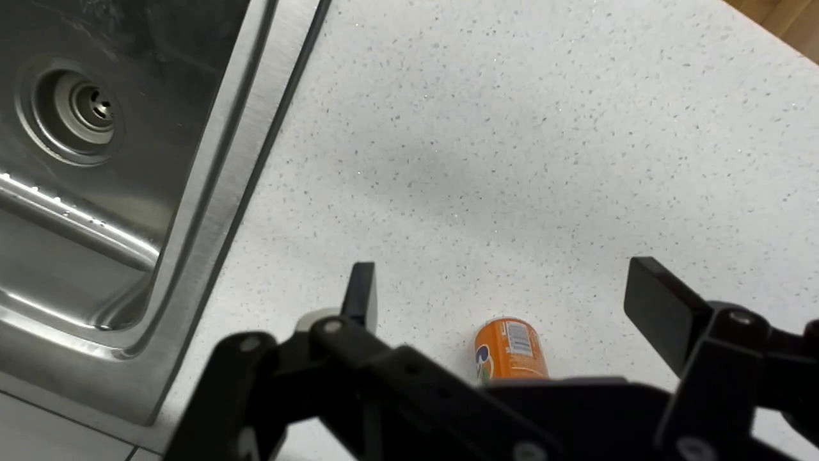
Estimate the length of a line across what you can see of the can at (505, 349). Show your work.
Real size ≈ 5.6 cm
Endpoints: (474, 352), (540, 346)
Size in the image = √((540 - 474)² + (352 - 346)²) = 66 px
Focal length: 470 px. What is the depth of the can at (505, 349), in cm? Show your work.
Depth = focal length · real size / size in the image = 470 · 5.6 / 66 = 39.9 cm
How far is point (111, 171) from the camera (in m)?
0.51
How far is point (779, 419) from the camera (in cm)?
45.0
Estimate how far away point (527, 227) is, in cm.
38.6
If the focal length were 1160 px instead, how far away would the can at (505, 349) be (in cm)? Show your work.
Depth = focal length · real size / size in the image = 1160 · 5.6 / 66 = 98.4 cm
